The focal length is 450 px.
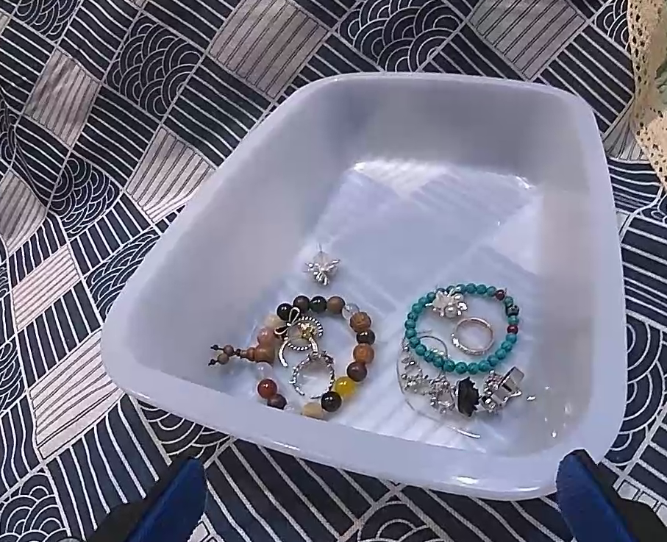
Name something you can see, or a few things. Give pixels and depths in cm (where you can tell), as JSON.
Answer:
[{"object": "navy patterned cloth", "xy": [160, 29], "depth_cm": 32.1}, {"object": "small silver star charm", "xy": [322, 268], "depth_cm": 27.6}, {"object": "brown bead bracelet", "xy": [360, 345]}, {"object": "white plastic tray", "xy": [248, 190], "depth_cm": 26.2}, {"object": "turquoise bead bracelet", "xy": [418, 332]}]

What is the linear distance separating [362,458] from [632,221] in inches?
8.68

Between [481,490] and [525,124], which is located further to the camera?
[525,124]

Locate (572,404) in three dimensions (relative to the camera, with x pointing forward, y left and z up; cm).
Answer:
(14.2, -8.6, -4.7)

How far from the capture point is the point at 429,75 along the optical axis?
314mm

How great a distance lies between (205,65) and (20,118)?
20.7cm

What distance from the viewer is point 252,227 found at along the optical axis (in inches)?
10.34

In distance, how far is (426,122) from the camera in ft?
1.071

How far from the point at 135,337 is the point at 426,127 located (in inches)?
9.98

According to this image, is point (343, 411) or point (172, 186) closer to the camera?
point (343, 411)

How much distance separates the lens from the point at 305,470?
0.189 meters

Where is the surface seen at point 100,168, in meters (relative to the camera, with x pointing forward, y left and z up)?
(0.391, 0.226, 0.104)

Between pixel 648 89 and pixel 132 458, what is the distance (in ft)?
1.401

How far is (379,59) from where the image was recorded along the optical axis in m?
0.326

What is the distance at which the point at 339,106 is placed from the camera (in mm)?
334

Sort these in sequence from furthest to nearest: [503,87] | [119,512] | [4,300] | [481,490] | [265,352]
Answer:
[4,300] > [503,87] > [265,352] > [481,490] > [119,512]

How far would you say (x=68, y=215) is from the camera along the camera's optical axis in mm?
407

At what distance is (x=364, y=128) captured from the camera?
0.345 m
